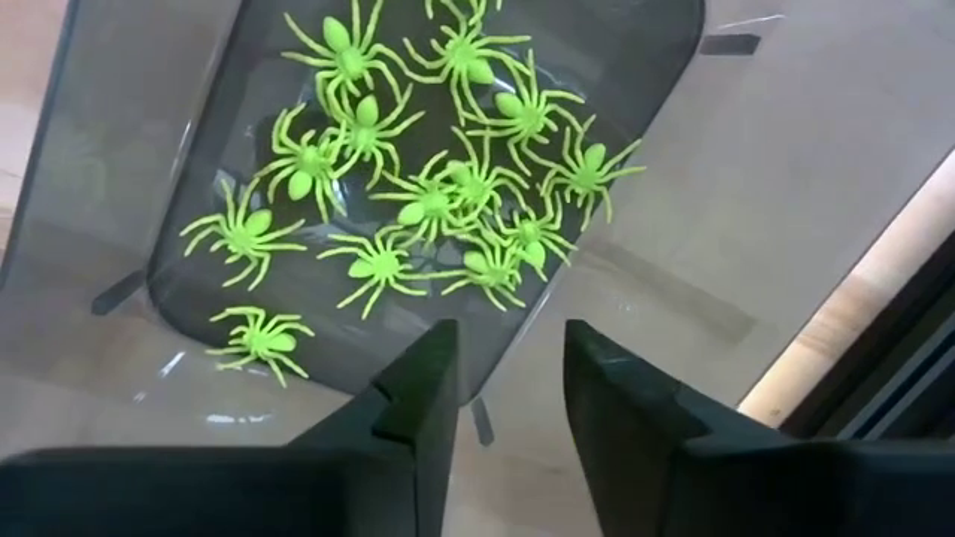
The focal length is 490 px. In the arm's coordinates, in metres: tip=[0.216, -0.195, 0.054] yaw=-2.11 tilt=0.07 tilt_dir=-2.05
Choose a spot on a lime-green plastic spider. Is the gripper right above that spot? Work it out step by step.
Lime-green plastic spider: pixel (263, 340)
Spot straight below the gripper: (496, 265)
Gap right in the image ≈ -0.078 m
Gap up in the image ≈ -0.024 m
Image right, in the arm's axes = (cos(yaw), sin(yaw)) = (cos(-2.11), sin(-2.11)) = (-0.513, -0.858)
Image up, in the arm's axes = (-sin(yaw), cos(yaw)) = (0.858, -0.513)
Move = gap right × image right + gap up × image up = -0.078 × (-0.513, -0.858) + (-0.024) × (0.858, -0.513) = (0.019, 0.079) m
New position = tip + move = (0.216, -0.195) + (0.019, 0.079) = (0.235, -0.116) m
Length of the move = √(0.019² + 0.079²) = 0.081 m
Lined up (within 0.02 m)? 0.081 ≥ 0.02, so no
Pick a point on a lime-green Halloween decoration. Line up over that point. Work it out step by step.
Lime-green Halloween decoration: pixel (366, 129)
Spot straight below the gripper: (496, 265)
Gap right in the image ≈ -0.038 m
Gap up in the image ≈ 0.044 m
Image right, in the arm's axes = (cos(yaw), sin(yaw)) = (cos(-2.11), sin(-2.11)) = (-0.513, -0.858)
Image up, in the arm's axes = (-sin(yaw), cos(yaw)) = (0.858, -0.513)
Move = gap right × image right + gap up × image up = -0.038 × (-0.513, -0.858) + 0.044 × (0.858, -0.513) = (0.057, 0.010) m
New position = tip + move = (0.216, -0.195) + (0.057, 0.010) = (0.273, -0.185) m
Length of the move = √(0.057² + 0.010²) = 0.058 m
Already lined up (within 0.02 m)? 0.058 ≥ 0.02, so no
